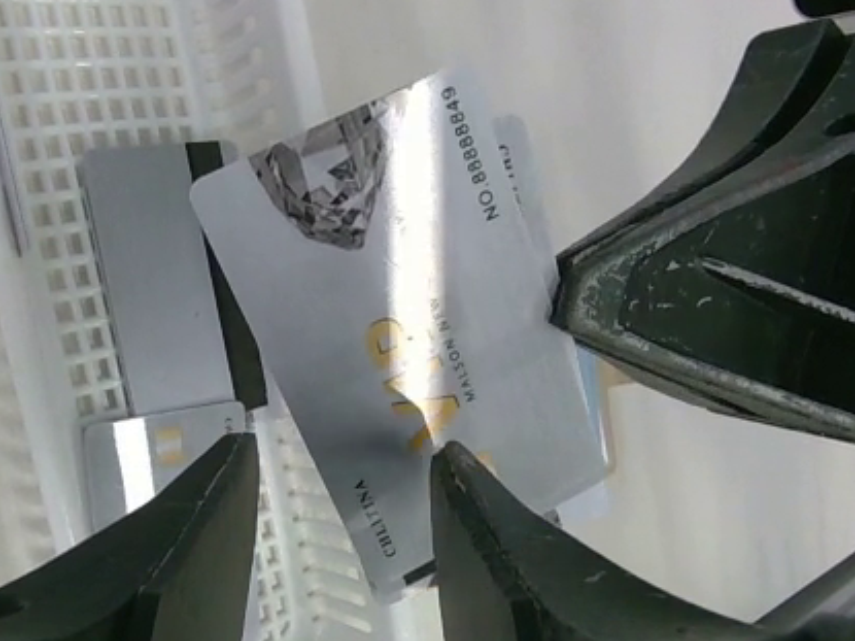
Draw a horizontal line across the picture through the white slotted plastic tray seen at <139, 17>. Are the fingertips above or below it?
The fingertips appear below the white slotted plastic tray seen at <139, 17> in the picture.

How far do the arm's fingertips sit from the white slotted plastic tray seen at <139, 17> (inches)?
Distance is 6.9 inches.

